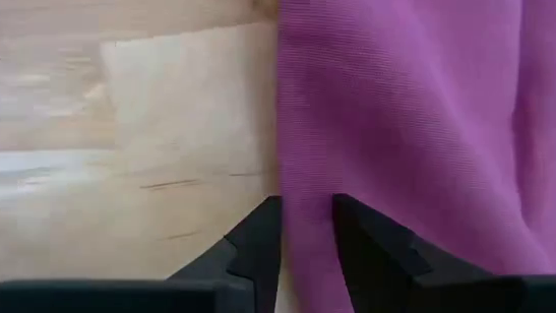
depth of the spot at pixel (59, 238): 11.0 centimetres
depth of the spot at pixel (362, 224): 8.1 centimetres
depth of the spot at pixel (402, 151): 12.0 centimetres
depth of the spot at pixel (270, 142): 12.9 centimetres
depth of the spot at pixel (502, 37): 13.6 centimetres
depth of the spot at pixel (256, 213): 8.7 centimetres
